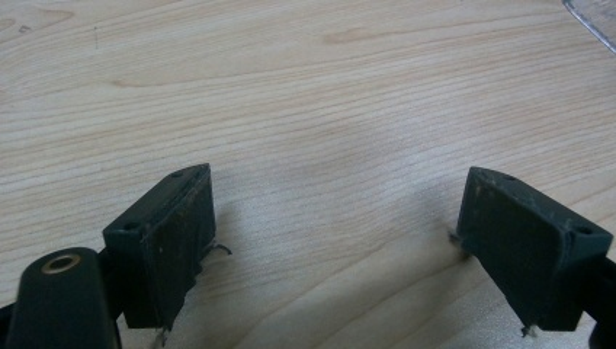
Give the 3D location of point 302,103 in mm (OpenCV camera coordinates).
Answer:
(-2, -29, 129)

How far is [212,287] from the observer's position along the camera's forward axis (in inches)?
3.88

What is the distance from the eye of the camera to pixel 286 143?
0.121m

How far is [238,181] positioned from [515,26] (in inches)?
5.88

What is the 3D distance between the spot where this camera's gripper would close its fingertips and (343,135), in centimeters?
2.5

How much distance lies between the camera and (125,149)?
0.119 meters

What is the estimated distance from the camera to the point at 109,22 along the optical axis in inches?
5.85

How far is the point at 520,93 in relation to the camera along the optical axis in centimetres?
13.3

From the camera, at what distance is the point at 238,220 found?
4.25 inches

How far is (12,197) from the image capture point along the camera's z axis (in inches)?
4.35

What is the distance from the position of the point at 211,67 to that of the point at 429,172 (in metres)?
0.101

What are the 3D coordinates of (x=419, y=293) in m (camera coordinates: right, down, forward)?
(0.035, 0.037, 0.098)

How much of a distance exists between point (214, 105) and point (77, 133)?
0.175 ft

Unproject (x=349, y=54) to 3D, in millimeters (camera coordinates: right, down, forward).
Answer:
(18, -54, 141)

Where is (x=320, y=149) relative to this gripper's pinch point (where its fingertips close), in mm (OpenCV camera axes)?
(-5, -17, 7)

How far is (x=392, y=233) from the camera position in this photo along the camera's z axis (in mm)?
107

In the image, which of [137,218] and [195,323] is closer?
[137,218]

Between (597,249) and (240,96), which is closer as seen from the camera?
(597,249)

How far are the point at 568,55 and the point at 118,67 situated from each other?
0.202 m

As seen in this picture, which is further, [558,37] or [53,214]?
[558,37]

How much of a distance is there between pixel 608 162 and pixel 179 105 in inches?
6.59

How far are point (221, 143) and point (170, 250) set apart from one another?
2.38 inches

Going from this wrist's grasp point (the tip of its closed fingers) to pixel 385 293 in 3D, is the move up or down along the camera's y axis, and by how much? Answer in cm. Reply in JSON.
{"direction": "down", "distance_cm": 2.9}

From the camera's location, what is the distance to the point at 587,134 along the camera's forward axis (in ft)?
0.407

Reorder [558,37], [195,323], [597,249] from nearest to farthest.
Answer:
[597,249]
[195,323]
[558,37]

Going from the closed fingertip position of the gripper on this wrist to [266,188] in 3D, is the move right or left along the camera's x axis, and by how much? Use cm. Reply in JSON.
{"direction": "left", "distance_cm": 2.4}

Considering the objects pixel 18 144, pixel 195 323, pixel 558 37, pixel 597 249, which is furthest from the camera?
pixel 558 37
